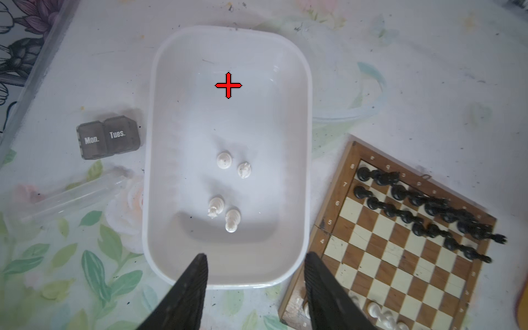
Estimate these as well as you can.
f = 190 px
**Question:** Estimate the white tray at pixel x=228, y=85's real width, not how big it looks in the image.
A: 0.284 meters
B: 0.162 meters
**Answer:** B

